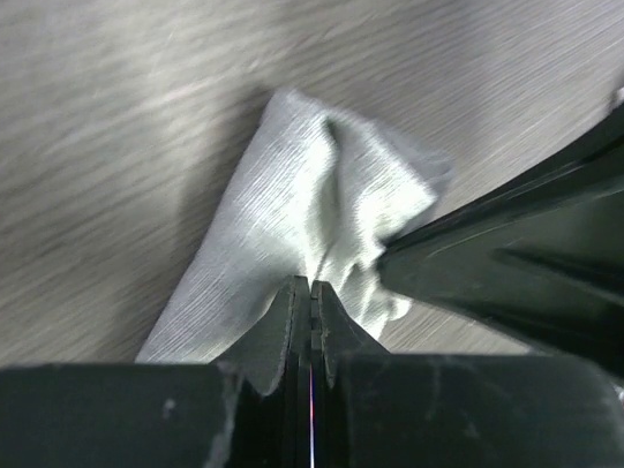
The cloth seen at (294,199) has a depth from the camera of thirteen centimetres.
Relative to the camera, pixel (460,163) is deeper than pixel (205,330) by eight centimetres.
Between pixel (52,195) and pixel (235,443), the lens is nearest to pixel (235,443).
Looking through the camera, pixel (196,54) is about twelve centimetres away.
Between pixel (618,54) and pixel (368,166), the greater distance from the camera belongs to pixel (618,54).
